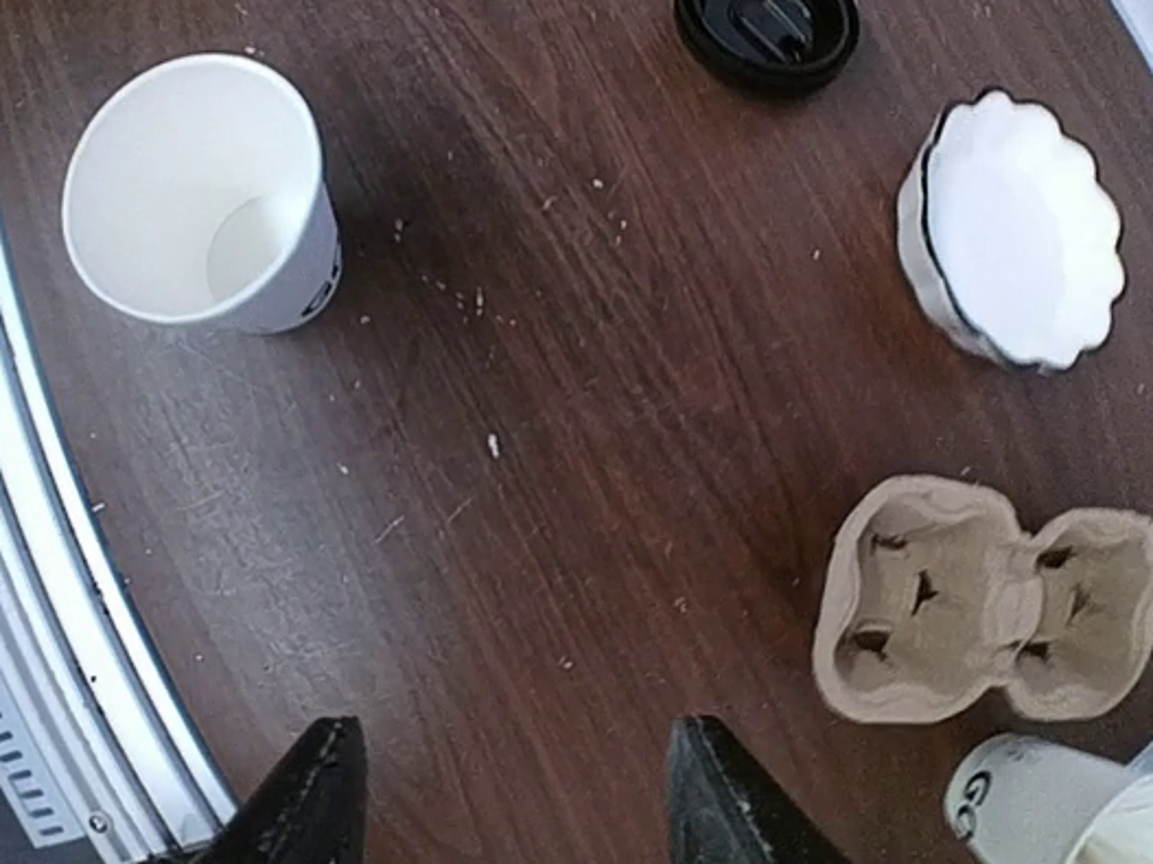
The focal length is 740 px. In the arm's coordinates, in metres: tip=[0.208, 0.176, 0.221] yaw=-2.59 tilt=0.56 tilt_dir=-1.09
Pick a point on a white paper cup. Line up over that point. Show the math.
White paper cup: pixel (241, 202)
Where the gripper would land: (491, 568)
Offset right in the picture ≈ -0.107 m
Offset up in the picture ≈ 0.158 m
Picture right, in the arm's axes = (cos(yaw), sin(yaw)) = (cos(-2.59), sin(-2.59)) = (-0.852, -0.524)
Picture up, in the arm's axes = (-sin(yaw), cos(yaw)) = (0.524, -0.852)
Move = offset right × picture right + offset up × picture up = -0.107 × (-0.852, -0.524) + 0.158 × (0.524, -0.852) = (0.174, -0.079) m
Target = tip + move = (0.208, 0.176) + (0.174, -0.079) = (0.382, 0.097) m
Length of the move = √(0.174² + (-0.079)²) = 0.191 m
Lined up before the move (within 0.02 m)? 0.191 ≥ 0.02, so no
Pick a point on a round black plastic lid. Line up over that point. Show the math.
Round black plastic lid: pixel (766, 16)
Where the gripper would land: (491, 568)
Offset right in the picture ≈ 0.137 m
Offset up in the picture ≈ 0.253 m
Picture right, in the arm's axes = (cos(yaw), sin(yaw)) = (cos(-2.59), sin(-2.59)) = (-0.852, -0.524)
Picture up, in the arm's axes = (-sin(yaw), cos(yaw)) = (0.524, -0.852)
Move = offset right × picture right + offset up × picture up = 0.137 × (-0.852, -0.524) + 0.253 × (0.524, -0.852) = (0.016, -0.287) m
Target = tip + move = (0.208, 0.176) + (0.016, -0.287) = (0.224, -0.111) m
Length of the move = √(0.016² + (-0.287)²) = 0.287 m
Lined up before the move (within 0.02 m)? 0.287 ≥ 0.02, so no
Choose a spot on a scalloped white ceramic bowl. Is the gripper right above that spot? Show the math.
Scalloped white ceramic bowl: pixel (1005, 213)
Where the gripper would land: (491, 568)
Offset right in the picture ≈ 0.271 m
Offset up in the picture ≈ 0.161 m
Picture right, in the arm's axes = (cos(yaw), sin(yaw)) = (cos(-2.59), sin(-2.59)) = (-0.852, -0.524)
Picture up, in the arm's axes = (-sin(yaw), cos(yaw)) = (0.524, -0.852)
Move = offset right × picture right + offset up × picture up = 0.271 × (-0.852, -0.524) + 0.161 × (0.524, -0.852) = (-0.147, -0.279) m
Target = tip + move = (0.208, 0.176) + (-0.147, -0.279) = (0.061, -0.103) m
Length of the move = √((-0.147)² + (-0.279)²) = 0.315 m
Lined up (within 0.02 m)? 0.315 ≥ 0.02, so no
